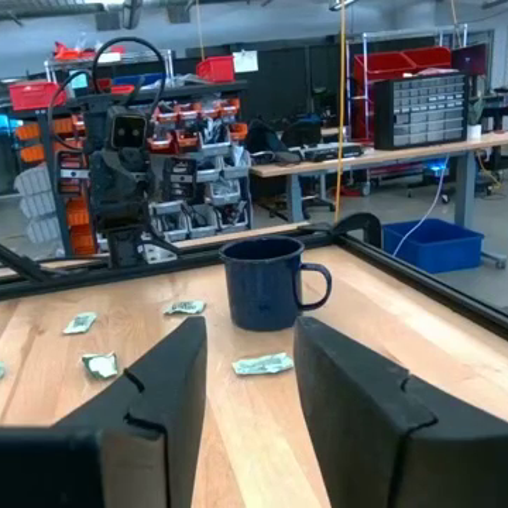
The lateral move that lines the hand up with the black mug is 40 mm right.
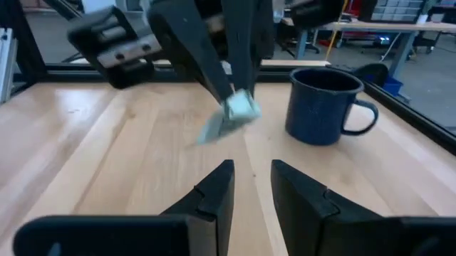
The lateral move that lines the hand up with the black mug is 111 mm right.
